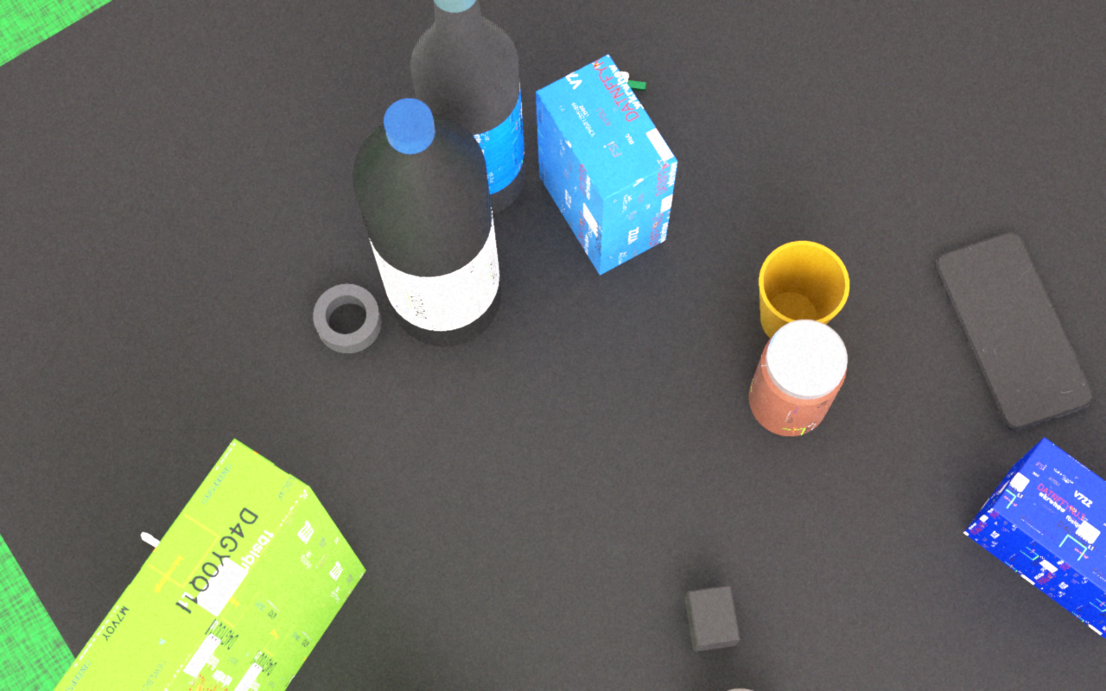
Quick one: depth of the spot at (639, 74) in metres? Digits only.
1.341
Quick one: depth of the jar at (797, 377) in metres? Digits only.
1.142
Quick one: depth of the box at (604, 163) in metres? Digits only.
1.150
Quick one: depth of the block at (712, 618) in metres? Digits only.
1.166
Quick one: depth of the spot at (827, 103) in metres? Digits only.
1.331
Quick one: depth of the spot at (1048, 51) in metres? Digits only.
1.344
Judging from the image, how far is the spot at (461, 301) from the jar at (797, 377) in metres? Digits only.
0.248
